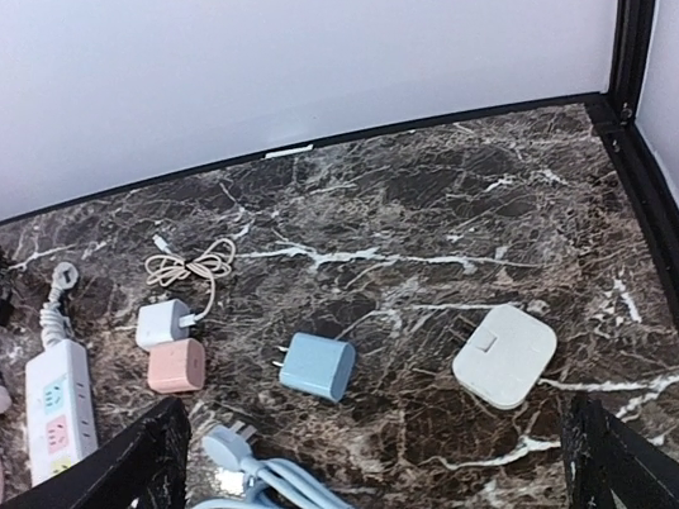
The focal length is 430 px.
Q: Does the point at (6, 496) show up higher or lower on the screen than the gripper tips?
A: lower
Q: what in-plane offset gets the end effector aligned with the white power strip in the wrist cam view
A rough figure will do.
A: 283 mm to the left and 226 mm down
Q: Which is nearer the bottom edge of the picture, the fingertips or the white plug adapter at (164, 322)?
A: the fingertips
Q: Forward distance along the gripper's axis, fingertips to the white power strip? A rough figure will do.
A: about 101 mm
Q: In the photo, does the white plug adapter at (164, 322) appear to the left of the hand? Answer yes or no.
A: yes
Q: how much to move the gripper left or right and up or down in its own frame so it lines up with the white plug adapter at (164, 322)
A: 187 mm to the left and 154 mm down
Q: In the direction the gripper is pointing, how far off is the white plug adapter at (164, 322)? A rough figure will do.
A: about 204 mm
